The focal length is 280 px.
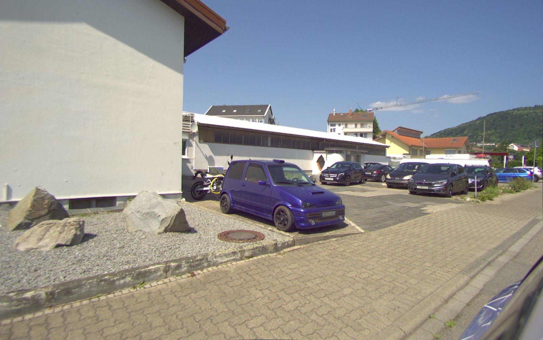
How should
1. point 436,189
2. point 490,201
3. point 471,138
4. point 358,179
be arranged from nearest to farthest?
point 490,201
point 436,189
point 358,179
point 471,138

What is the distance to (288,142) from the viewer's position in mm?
24670

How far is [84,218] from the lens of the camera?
5531mm

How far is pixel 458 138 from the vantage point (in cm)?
5871

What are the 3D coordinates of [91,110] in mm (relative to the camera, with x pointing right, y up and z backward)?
(-4299, 1323, -6829)

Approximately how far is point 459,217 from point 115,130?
9430 millimetres

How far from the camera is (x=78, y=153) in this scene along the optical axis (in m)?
6.70

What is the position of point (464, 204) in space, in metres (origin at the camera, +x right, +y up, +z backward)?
(7.13, -1.31, -10.16)

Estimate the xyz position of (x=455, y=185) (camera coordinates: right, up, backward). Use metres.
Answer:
(8.91, -0.85, -13.33)

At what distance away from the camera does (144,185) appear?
769 centimetres

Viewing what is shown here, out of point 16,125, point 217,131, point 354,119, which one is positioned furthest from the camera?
point 354,119

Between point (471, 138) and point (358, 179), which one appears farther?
point (471, 138)

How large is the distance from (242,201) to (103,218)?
2.90 m

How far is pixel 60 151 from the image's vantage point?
21.2 feet

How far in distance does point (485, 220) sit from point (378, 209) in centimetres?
269

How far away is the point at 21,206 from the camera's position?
185 inches

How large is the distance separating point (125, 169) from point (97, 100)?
5.75 feet

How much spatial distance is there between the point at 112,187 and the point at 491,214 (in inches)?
429

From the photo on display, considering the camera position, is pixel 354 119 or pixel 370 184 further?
pixel 354 119

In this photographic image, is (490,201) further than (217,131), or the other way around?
(217,131)

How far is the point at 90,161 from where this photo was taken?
22.5 ft

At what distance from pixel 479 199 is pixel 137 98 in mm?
12885

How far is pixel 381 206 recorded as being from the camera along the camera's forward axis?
30.3ft
